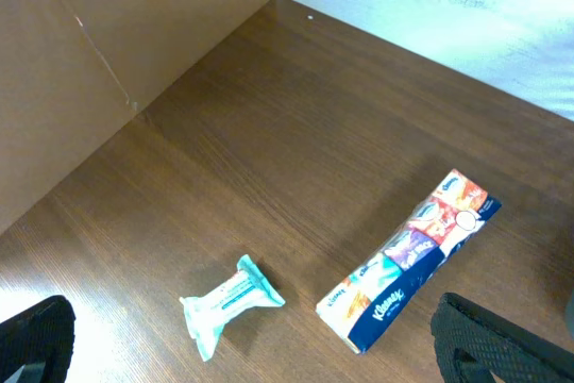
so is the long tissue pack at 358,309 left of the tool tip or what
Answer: No
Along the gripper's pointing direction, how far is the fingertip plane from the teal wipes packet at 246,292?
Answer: Looks like 266mm.
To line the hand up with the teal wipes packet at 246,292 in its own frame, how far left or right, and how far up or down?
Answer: It's 26mm left and 233mm down.
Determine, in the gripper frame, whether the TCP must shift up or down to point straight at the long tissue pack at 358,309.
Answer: Move down.
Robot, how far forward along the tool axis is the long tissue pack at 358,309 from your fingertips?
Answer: It's 231mm.
